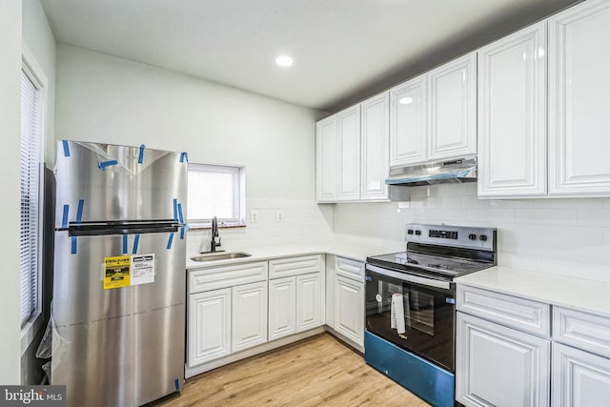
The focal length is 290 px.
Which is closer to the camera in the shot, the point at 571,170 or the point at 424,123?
the point at 571,170

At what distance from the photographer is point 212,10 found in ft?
6.05

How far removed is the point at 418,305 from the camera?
2.05 m

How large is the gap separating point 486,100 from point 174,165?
7.20 feet

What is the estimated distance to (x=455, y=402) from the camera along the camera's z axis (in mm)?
1858

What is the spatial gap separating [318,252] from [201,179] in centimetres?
140

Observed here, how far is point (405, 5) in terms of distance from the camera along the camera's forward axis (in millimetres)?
1789

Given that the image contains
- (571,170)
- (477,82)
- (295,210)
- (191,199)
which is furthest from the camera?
(295,210)

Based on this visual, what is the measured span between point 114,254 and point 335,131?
95.5 inches

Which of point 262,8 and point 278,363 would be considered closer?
point 262,8

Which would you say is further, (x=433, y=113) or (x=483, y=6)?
(x=433, y=113)

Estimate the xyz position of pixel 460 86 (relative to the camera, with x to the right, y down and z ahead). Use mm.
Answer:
(1125, -846, 2086)

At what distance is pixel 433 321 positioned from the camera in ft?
6.41

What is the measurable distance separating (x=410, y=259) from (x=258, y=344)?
152 cm

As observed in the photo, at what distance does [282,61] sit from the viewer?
2.47m

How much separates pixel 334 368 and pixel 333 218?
70.8 inches

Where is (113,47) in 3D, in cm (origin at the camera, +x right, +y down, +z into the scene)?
(-150, -123, 227)

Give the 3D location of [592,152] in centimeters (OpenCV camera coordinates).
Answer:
(153, -27, 154)

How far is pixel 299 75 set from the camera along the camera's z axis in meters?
2.74

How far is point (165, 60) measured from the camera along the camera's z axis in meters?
2.48

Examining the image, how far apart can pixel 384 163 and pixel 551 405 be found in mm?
1930

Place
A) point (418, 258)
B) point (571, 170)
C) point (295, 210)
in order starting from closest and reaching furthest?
point (571, 170)
point (418, 258)
point (295, 210)

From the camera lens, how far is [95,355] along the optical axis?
1785 mm
